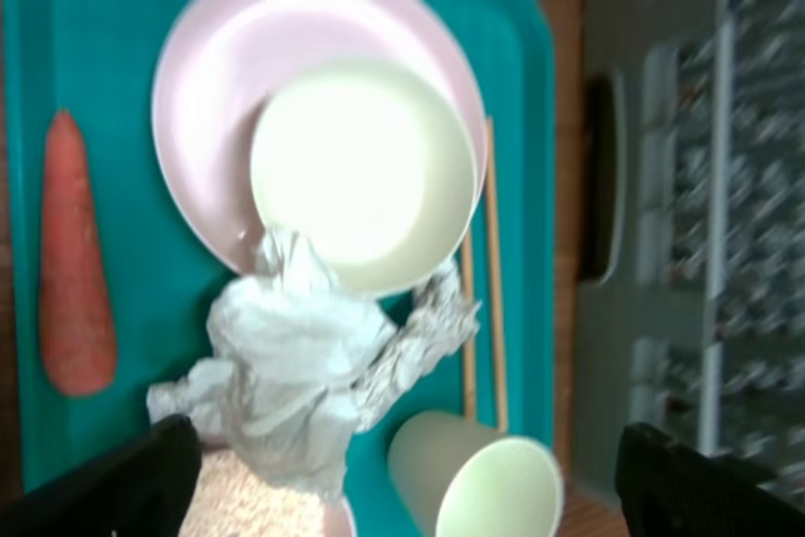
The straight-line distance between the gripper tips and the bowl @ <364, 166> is 21.4 cm.
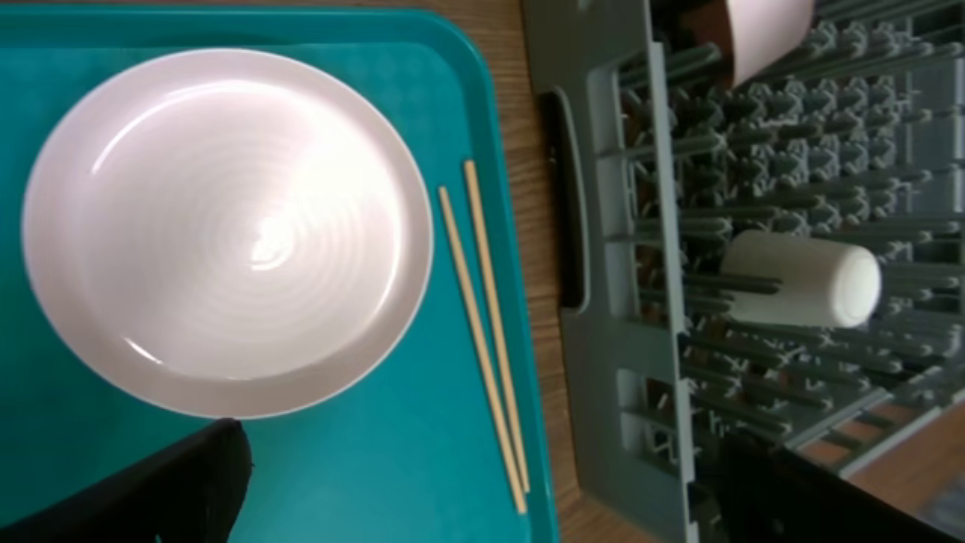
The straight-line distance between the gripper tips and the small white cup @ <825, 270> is 33.0 cm.
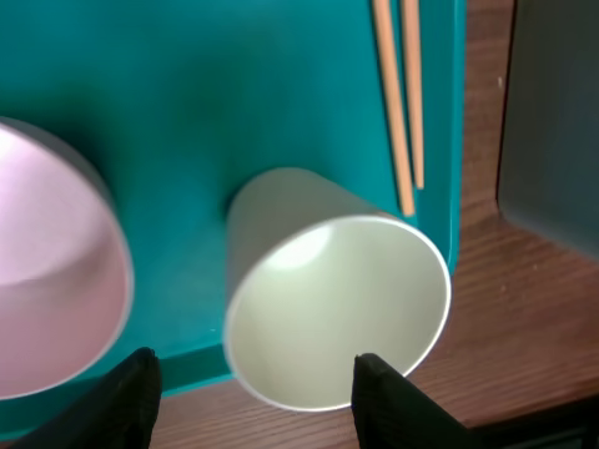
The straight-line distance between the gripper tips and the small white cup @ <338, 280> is 10.0 cm.
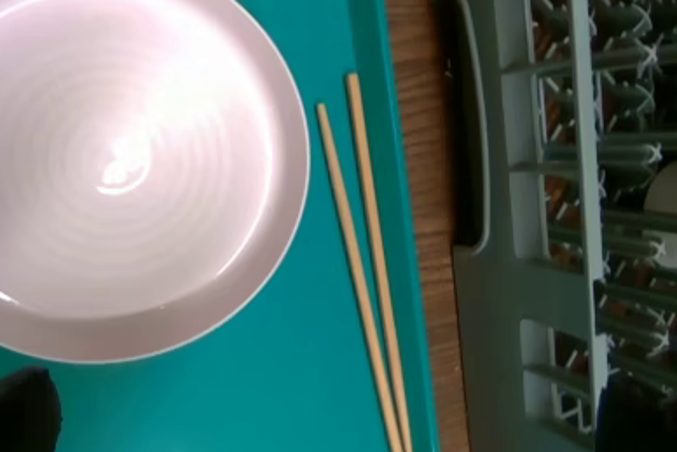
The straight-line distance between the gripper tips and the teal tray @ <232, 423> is 23.4 cm.
